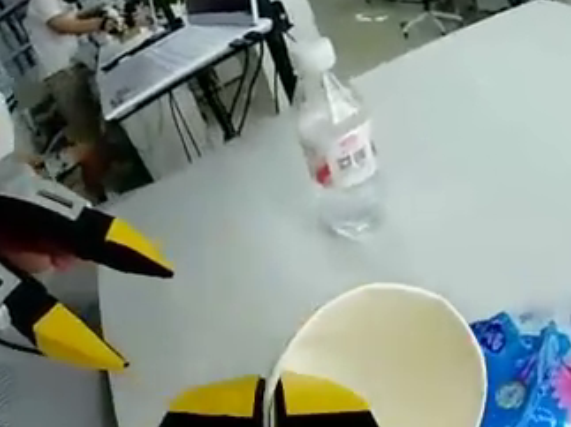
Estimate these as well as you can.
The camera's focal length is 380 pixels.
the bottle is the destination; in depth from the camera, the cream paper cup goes farther
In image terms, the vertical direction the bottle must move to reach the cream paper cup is down.
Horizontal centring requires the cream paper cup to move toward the left.
